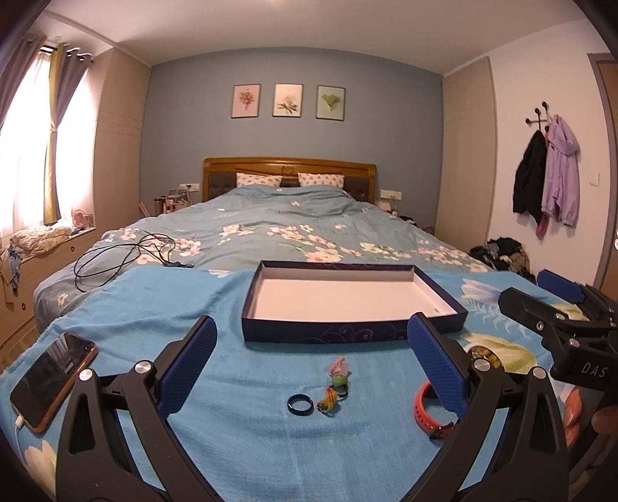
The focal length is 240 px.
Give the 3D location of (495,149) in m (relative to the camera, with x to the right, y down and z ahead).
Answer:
(1.623, -0.878, 1.499)

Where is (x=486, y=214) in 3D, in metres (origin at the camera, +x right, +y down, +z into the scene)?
(1.581, -0.311, 1.717)

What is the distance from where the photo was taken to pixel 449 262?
0.84 metres

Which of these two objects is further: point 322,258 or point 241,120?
point 241,120

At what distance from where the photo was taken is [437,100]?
2.15m

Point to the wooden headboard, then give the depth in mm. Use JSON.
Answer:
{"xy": [290, 166], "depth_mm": 2268}

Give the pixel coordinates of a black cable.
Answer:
(124, 255)

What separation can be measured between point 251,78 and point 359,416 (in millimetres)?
2806

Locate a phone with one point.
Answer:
(52, 380)

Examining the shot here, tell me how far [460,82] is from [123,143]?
3752 mm

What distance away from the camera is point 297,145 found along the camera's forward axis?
2.29 metres

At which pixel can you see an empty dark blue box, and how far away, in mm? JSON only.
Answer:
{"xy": [348, 334], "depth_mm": 259}

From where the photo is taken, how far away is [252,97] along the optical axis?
2.10 metres

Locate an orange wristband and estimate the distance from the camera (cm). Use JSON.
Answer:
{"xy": [422, 413], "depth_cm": 15.2}

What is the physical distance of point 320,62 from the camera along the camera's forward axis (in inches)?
79.01

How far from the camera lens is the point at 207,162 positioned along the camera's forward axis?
2231 mm

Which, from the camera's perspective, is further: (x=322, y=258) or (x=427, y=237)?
(x=427, y=237)

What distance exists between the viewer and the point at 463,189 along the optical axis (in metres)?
2.03

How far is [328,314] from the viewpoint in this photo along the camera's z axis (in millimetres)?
323

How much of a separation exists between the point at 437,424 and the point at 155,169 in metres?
3.06

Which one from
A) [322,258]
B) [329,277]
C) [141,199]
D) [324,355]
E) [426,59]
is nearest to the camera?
[324,355]

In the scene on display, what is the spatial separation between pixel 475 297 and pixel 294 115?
94.21 inches

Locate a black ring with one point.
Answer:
[300,404]
